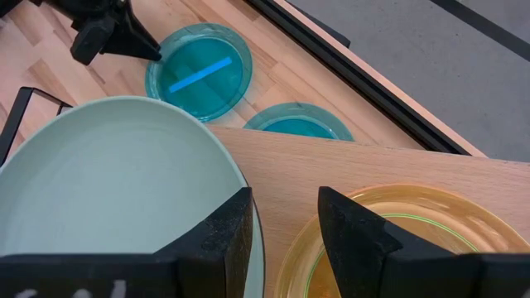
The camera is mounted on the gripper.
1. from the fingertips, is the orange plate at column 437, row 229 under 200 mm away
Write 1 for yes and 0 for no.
1
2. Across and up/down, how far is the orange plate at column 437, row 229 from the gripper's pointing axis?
100 mm right and 51 mm down
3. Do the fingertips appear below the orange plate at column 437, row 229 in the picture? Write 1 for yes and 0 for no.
0
